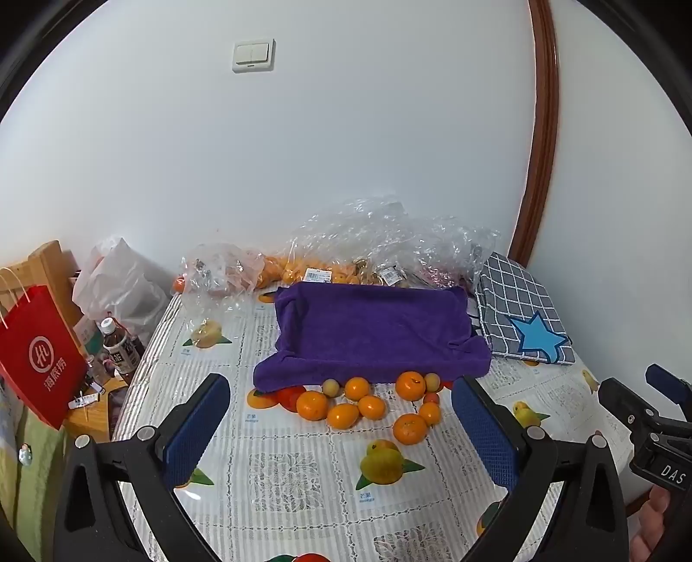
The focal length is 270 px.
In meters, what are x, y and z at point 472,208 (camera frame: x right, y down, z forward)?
(0.373, -0.261, 0.663)

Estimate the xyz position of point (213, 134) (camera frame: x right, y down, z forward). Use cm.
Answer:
(-28.7, -37.0, 45.9)

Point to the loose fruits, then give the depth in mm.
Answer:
[368, 402], 321 mm

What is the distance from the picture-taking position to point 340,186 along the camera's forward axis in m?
0.583

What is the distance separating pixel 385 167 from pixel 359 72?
246mm

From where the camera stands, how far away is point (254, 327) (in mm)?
454

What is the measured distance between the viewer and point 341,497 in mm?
231

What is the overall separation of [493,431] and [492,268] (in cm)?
61.9

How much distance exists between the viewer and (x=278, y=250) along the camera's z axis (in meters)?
0.603

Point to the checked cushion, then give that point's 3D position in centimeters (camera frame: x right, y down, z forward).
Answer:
(519, 311), at (40.6, 2.7, 51.2)

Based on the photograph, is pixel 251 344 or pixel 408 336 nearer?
pixel 251 344

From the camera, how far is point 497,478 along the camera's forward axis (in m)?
0.060

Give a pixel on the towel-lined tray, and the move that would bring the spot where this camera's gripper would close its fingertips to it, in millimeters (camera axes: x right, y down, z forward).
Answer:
[371,328], offset (54, 16, 346)

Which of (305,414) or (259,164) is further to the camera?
(259,164)

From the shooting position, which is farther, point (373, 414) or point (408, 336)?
point (408, 336)

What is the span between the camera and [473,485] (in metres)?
0.238

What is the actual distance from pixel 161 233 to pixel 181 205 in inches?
3.79

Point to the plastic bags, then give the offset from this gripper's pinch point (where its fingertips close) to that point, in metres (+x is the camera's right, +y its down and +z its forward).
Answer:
(368, 241), offset (0.062, -0.170, 0.476)

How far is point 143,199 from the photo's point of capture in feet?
1.623

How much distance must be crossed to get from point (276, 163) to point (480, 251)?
19.55 inches

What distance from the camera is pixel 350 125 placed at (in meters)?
0.506
